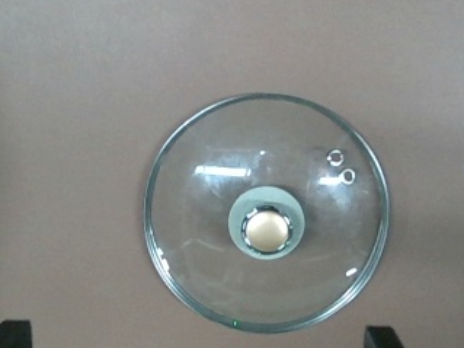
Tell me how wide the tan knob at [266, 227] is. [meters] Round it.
I'd put it at 0.04 m.
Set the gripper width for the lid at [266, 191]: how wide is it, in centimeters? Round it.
That'd be about 24 cm.
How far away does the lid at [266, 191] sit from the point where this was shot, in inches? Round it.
About 21 in from the camera.
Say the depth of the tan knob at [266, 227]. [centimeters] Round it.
Somewhere near 50 cm.
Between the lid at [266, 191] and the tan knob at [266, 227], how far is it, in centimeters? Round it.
roughly 4 cm
